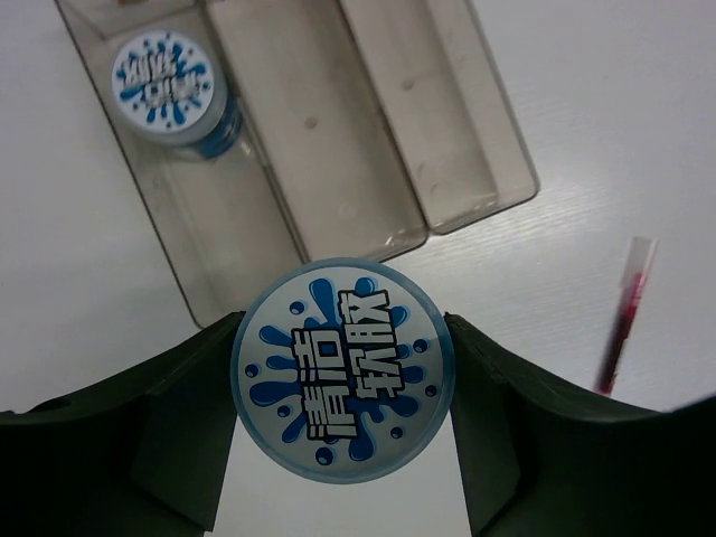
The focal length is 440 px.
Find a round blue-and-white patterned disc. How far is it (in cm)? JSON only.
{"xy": [344, 355], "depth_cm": 11.8}
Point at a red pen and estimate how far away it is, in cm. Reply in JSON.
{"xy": [642, 251], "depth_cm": 35.1}
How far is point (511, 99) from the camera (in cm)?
33.8
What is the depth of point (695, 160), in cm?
35.2
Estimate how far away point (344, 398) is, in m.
0.116
